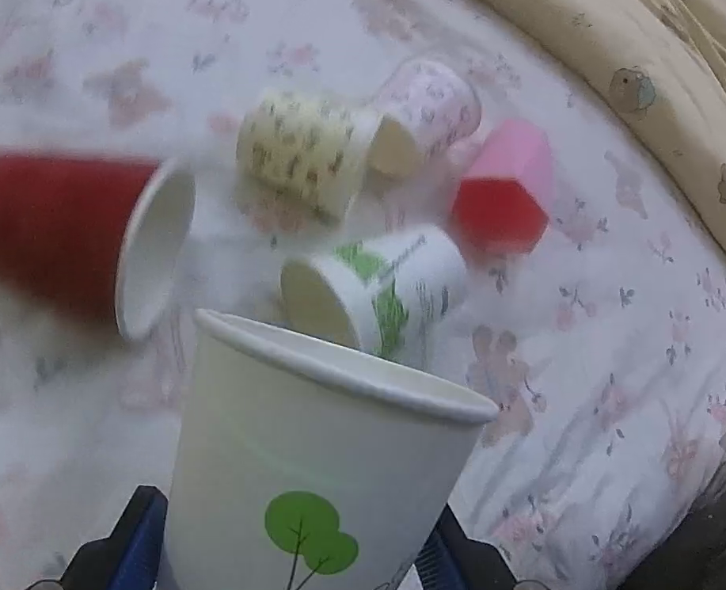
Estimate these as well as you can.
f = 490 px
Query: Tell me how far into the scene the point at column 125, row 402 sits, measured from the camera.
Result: ~22 centimeters
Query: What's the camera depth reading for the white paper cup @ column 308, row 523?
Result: ~7 centimeters
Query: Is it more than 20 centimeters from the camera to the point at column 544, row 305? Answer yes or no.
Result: yes
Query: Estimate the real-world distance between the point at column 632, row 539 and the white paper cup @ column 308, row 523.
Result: ~32 centimeters
